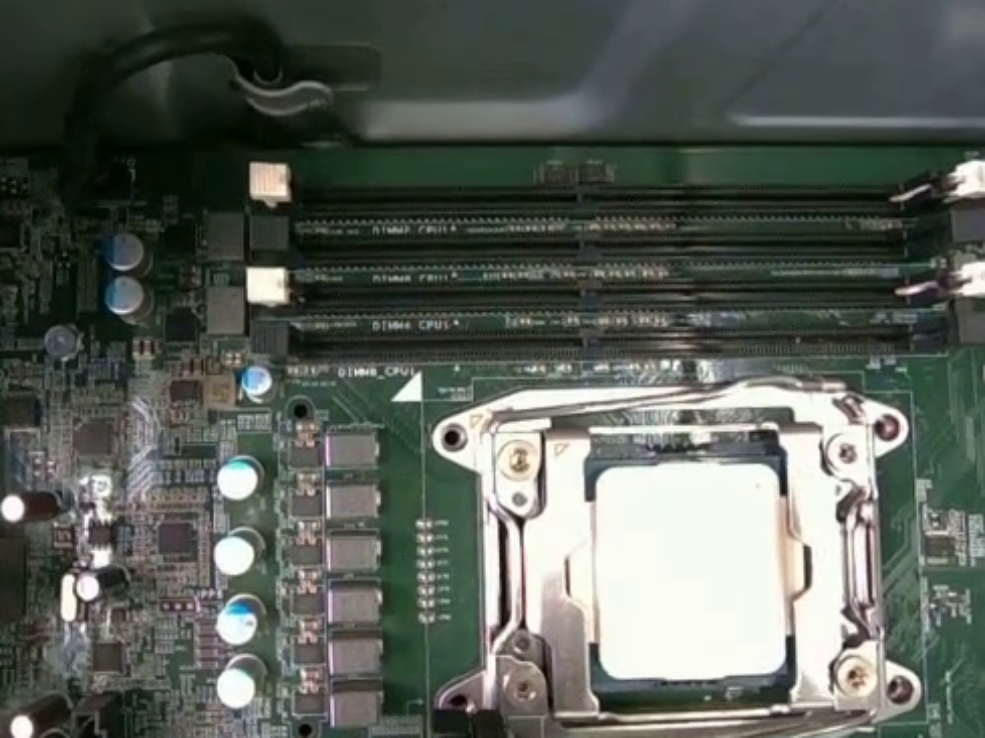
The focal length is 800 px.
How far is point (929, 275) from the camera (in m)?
0.16
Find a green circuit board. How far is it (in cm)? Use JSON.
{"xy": [135, 507], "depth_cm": 16.5}
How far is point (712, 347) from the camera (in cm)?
17.0
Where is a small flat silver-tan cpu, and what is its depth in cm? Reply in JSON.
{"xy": [689, 565], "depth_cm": 16.0}
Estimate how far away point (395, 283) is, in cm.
16.8
